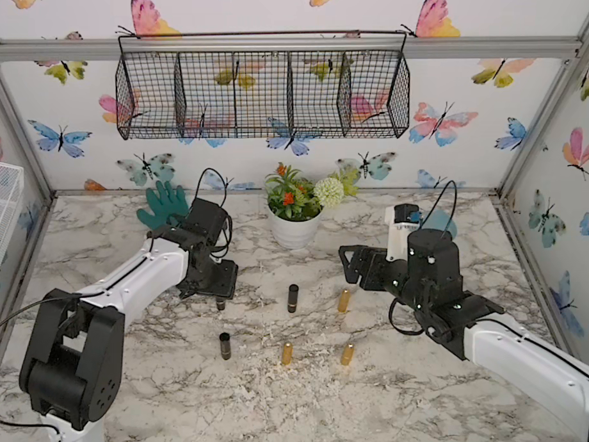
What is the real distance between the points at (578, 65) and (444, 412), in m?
0.738
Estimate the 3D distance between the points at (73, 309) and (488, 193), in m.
1.085
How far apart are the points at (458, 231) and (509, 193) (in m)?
0.225
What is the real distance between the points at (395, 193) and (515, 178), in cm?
29.6
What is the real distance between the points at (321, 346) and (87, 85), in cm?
73.3
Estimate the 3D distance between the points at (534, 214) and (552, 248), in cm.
10.3
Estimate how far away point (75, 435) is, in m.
0.540
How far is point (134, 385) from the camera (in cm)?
91.6
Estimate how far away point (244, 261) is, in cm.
110.5
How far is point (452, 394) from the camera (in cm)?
90.4
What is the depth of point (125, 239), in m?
1.146
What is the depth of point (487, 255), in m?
1.113
